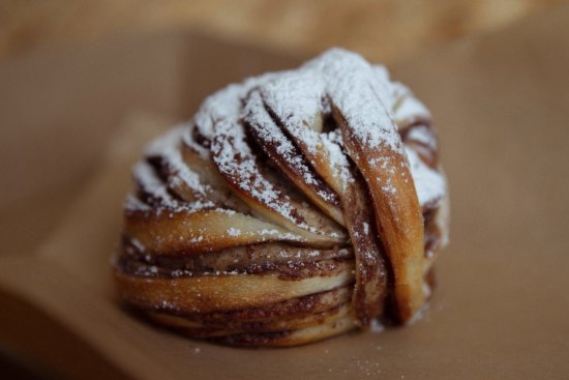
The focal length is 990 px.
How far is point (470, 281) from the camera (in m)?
0.338
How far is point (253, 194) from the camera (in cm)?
28.0
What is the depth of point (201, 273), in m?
0.287
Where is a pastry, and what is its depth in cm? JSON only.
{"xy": [288, 210], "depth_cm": 27.9}
